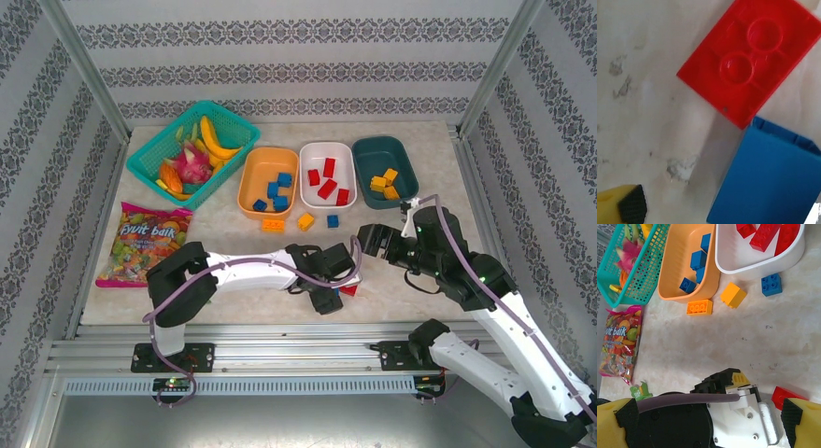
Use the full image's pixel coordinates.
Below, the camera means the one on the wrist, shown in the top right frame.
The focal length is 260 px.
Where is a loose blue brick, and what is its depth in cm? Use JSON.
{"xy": [771, 194], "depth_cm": 8.8}
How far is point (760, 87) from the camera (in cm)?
9.5
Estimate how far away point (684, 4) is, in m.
0.11
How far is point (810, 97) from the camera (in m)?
0.12
